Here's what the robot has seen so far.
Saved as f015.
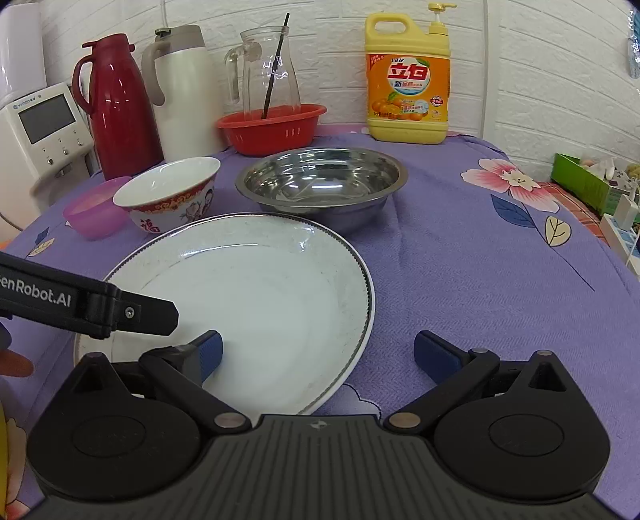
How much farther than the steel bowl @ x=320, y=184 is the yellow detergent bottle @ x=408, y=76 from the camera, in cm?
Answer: 12.0
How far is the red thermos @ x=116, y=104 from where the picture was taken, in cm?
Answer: 40.5
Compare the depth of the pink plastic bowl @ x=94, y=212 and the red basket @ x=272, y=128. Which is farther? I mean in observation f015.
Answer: red basket
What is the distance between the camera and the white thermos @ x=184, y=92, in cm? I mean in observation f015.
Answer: 40.2
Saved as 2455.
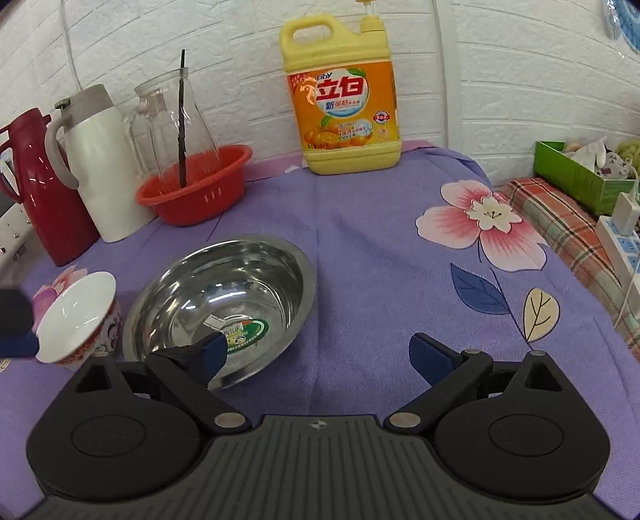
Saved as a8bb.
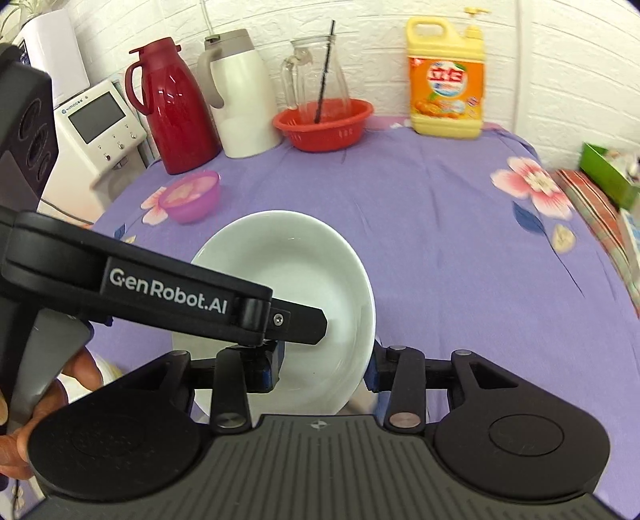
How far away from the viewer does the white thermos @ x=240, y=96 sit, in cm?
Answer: 47.0
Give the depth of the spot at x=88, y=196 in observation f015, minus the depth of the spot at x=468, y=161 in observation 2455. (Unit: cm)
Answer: -10.1
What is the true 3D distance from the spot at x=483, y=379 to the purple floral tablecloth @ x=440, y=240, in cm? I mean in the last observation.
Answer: 25.1
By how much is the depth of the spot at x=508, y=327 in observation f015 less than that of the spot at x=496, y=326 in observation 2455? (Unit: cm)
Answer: 2.6
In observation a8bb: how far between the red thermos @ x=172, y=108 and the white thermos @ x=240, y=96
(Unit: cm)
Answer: 15.6
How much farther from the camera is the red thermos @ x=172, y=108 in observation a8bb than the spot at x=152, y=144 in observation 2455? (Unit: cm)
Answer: 15.3
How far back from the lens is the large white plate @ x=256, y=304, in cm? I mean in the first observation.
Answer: 17.7
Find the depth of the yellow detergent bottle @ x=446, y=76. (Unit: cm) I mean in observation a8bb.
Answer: 41.3
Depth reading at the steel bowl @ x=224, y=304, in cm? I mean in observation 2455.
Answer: 22.8
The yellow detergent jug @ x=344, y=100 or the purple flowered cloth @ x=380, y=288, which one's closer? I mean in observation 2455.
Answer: purple flowered cloth
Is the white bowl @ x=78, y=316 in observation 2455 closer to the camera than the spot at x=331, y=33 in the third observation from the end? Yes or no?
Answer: Yes
